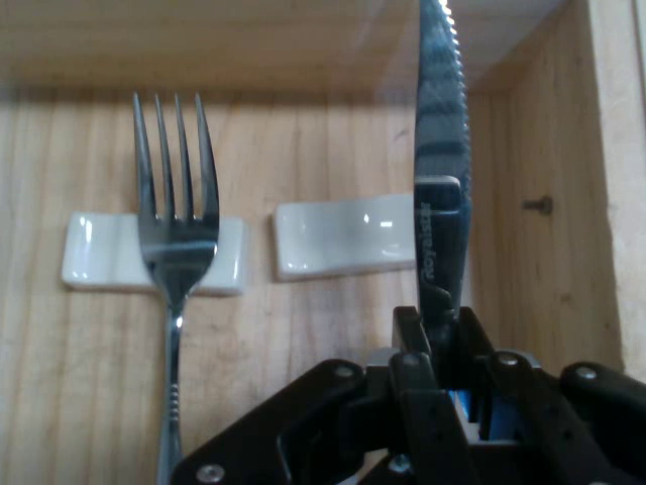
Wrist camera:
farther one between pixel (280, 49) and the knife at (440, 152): pixel (280, 49)
